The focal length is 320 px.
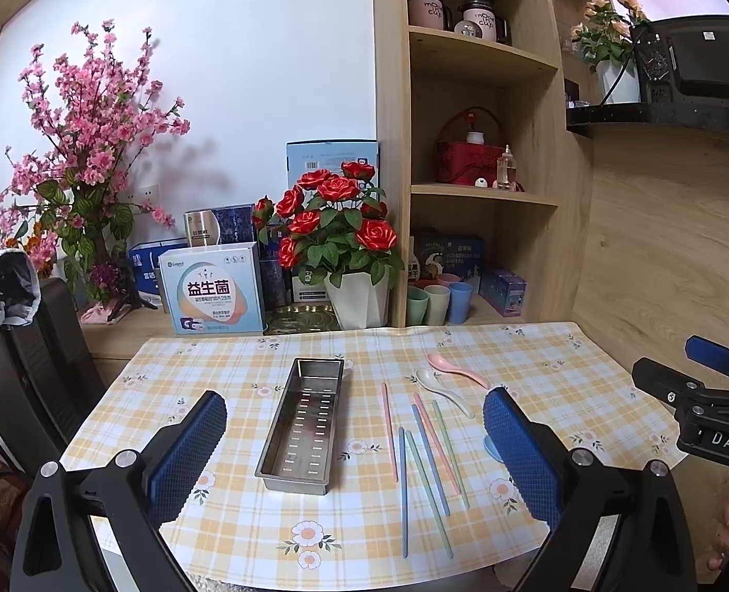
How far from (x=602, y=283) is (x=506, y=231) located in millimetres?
380

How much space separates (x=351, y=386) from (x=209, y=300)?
18.16 inches

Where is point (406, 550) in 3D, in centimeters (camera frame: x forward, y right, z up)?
(28.3, 5.2, -29.6)

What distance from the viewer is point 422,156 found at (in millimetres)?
942

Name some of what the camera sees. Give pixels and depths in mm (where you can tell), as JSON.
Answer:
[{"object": "pink spoon", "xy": [459, 370], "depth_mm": 605}, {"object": "steel perforated tray", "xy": [303, 422], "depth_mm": 493}, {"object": "checked tablecloth", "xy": [588, 370], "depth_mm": 596}, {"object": "pink blossom plant", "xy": [81, 163]}]

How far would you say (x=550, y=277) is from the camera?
0.77 meters

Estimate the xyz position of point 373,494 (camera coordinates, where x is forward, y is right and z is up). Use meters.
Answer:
(0.365, 0.015, -0.264)

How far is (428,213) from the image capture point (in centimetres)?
102.0

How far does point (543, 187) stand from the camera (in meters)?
0.74

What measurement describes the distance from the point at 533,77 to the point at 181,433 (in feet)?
3.38

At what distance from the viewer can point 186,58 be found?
73.3 centimetres

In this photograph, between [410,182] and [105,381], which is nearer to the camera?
[410,182]

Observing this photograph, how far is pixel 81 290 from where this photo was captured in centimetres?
88.1

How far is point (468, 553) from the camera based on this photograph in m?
0.27

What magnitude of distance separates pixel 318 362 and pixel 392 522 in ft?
1.12

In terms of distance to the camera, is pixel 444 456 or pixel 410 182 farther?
pixel 410 182

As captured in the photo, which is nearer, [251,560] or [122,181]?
[251,560]

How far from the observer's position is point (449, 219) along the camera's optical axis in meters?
1.03
